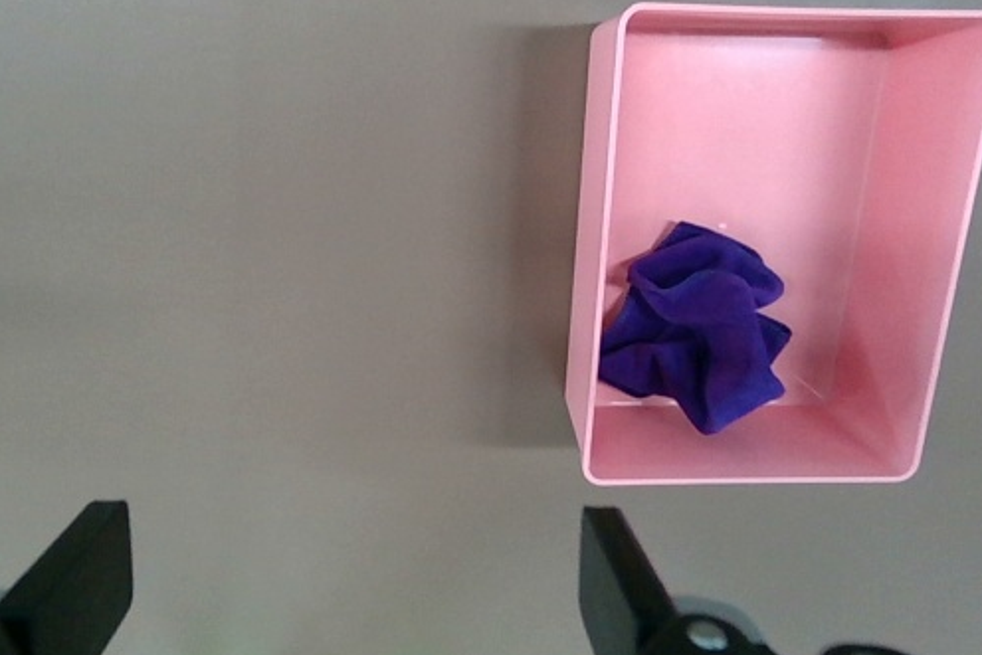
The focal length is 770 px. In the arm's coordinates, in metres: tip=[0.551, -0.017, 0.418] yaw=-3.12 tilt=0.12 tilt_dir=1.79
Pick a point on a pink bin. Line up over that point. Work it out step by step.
Pink bin: at (594, 262)
Going straight down, the gripper lands at: (380, 194)
Error right in the image ~ 0.142 m
Error up in the image ~ -0.035 m
Image right, in the arm's axes = (cos(yaw), sin(yaw)) = (cos(-3.12), sin(-3.12)) = (-1.000, -0.022)
Image up, in the arm's axes = (-sin(yaw), cos(yaw)) = (0.022, -1.000)
Move = error right * image right + error up * image up = 0.142 * (-1.000, -0.022) + (-0.035) * (0.022, -1.000) = (-0.143, 0.032) m
Target = tip + move = (0.551, -0.017) + (-0.143, 0.032) = (0.408, 0.015) m
Distance to move = sqrt((-0.143)**2 + 0.032**2) = 0.147 m
Lined up before moving (within 0.02 m)? 0.147 >= 0.02, so no
